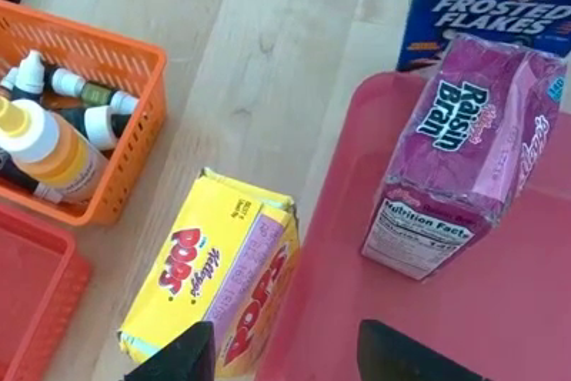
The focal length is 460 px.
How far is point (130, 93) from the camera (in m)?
0.308
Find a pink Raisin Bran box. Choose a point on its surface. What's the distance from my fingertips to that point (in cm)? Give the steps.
Where the fingertips would meet: at (283, 336), depth ~ 11.0 cm
Pink Raisin Bran box: at (463, 151), depth ~ 16.3 cm
Ahead = object depth - fingertip depth = 16.3 - 11.0 = 5.3 cm
Right of the fingertips ~ 6.9 cm
Down from the fingertips ~ -5.6 cm
Straight-line distance = sqrt(ahead**2 + right**2 + down**2) = sqrt(5.3**2 + 6.9**2 + (-5.6)**2) = 10.3 cm
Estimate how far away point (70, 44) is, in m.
0.290
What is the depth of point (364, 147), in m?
0.290
